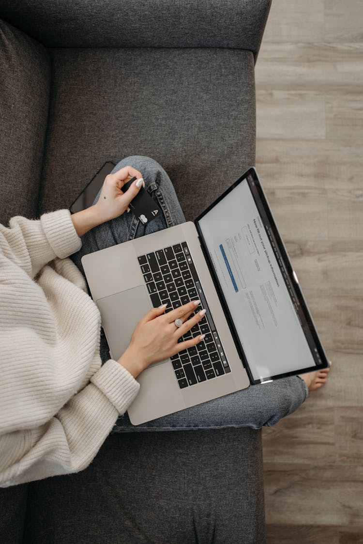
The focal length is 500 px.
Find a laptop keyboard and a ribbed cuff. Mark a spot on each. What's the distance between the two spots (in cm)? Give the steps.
Laptop keyboard: at (175, 293), depth ≈ 101.2 cm
Ribbed cuff: at (116, 384), depth ≈ 92.9 cm
Difference across the image ≈ 19.6 cm
Depth difference = 101.2 - 92.9 = 8.3 cm
Distance = √(difference across the image² + depth difference²) = √(19.6² + 8.3²) = 21.3 cm
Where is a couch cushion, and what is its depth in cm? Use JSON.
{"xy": [150, 118], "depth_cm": 113.4}
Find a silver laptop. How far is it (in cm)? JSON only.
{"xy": [227, 294], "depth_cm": 96.6}
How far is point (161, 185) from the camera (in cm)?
102.3
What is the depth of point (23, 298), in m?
0.915
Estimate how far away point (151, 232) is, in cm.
104.3
